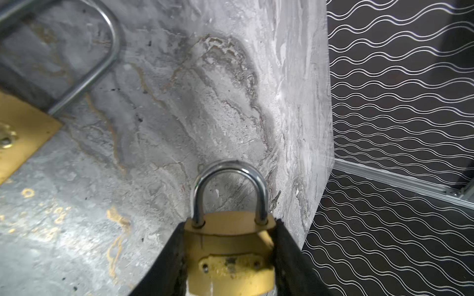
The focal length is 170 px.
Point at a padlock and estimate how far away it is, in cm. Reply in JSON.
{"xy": [227, 239], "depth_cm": 7.5}
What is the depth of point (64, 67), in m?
0.108
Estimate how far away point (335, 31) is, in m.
0.454
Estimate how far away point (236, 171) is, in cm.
7.8
